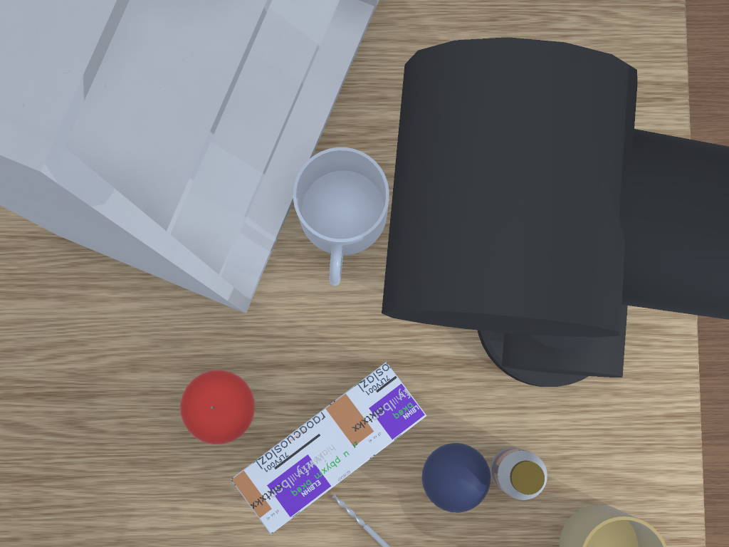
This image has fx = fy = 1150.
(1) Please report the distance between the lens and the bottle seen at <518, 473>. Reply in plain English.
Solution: Around 104.5cm.
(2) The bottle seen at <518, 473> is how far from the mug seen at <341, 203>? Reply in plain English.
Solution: Just about 32.9cm.
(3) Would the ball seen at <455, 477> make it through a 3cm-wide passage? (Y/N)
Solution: N
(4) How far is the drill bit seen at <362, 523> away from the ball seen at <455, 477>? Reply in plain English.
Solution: Best guess: 11.9cm.
